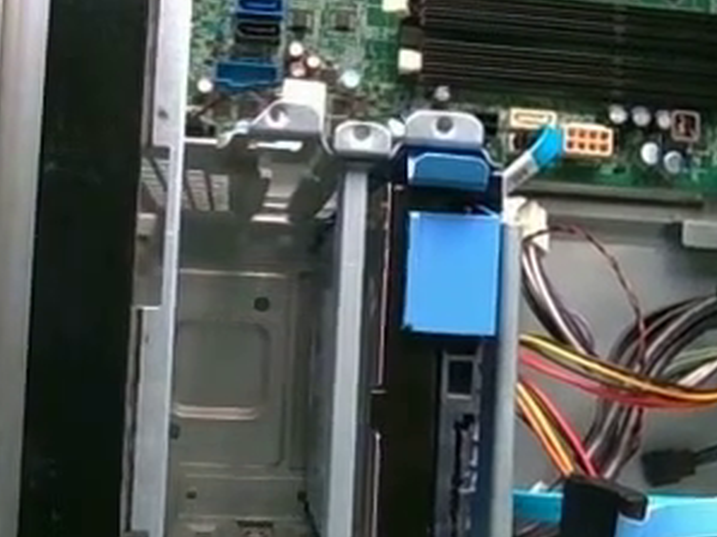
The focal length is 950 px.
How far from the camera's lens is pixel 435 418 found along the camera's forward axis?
0.211 metres

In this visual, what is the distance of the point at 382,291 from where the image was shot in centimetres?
21.1

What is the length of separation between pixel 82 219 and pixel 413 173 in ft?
0.228

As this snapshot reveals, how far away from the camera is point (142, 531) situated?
18.7 centimetres

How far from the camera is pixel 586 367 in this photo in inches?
11.73

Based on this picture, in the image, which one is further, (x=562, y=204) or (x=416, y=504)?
(x=562, y=204)

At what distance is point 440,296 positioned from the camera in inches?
8.19

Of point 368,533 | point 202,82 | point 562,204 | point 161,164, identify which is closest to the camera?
point 161,164

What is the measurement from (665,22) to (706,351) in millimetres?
126

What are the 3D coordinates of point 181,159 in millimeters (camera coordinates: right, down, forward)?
(-36, -22, 192)

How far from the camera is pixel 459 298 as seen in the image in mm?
209

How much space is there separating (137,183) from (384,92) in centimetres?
18.2

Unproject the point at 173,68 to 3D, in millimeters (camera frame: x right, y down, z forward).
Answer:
(-38, -41, 193)

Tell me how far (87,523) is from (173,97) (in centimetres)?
8.6

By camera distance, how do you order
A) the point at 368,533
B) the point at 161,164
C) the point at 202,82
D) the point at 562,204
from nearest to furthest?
the point at 161,164
the point at 368,533
the point at 202,82
the point at 562,204

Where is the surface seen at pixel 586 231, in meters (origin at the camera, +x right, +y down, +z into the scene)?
(0.089, -0.014, 0.371)

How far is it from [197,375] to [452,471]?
6.49 inches

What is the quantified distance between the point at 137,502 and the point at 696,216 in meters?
0.270

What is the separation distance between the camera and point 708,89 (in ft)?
1.196

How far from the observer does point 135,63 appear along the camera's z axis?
0.185 m

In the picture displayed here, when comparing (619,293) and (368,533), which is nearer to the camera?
(368,533)

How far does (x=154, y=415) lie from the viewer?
189mm

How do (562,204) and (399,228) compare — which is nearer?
(399,228)
